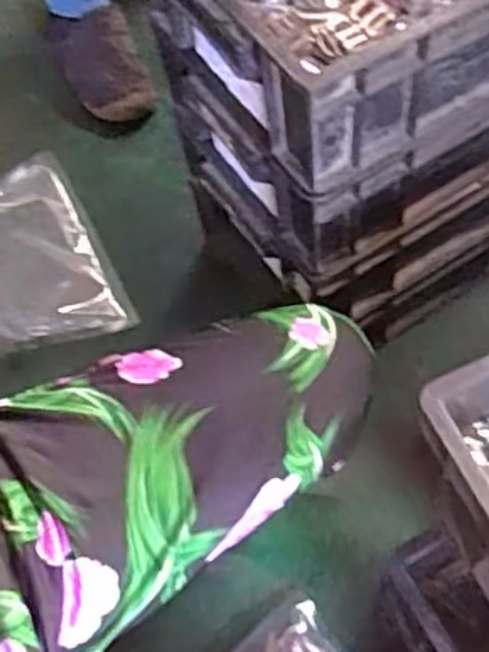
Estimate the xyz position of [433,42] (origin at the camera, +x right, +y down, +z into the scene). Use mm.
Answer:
(129, -192, 510)

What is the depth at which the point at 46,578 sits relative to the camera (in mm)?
531

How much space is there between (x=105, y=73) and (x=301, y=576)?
71.2 cm

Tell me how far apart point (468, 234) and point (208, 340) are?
0.325 meters

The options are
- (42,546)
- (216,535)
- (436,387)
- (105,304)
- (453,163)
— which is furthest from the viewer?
(105,304)

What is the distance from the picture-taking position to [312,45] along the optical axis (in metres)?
0.535

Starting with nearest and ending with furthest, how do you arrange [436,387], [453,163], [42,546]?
[436,387], [42,546], [453,163]

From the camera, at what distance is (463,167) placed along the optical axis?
67.6 centimetres

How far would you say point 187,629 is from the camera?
75.1 cm

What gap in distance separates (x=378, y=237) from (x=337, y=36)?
0.618 feet

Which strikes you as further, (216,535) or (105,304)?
(105,304)

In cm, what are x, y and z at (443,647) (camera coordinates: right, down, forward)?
(13.3, 21.3, 51.0)

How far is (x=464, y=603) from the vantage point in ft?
2.029

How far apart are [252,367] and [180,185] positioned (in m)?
0.458

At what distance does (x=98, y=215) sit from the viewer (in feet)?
3.298

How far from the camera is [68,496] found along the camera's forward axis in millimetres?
543

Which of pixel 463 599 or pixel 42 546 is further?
pixel 463 599

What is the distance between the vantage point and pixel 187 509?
1.851 feet

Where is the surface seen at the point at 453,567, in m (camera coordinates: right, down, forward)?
(0.172, 0.198, 0.628)

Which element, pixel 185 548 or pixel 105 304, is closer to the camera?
pixel 185 548

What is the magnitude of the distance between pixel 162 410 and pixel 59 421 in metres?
0.072

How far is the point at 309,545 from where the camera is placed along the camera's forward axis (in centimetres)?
77.5

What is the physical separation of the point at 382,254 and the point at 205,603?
37.3 centimetres
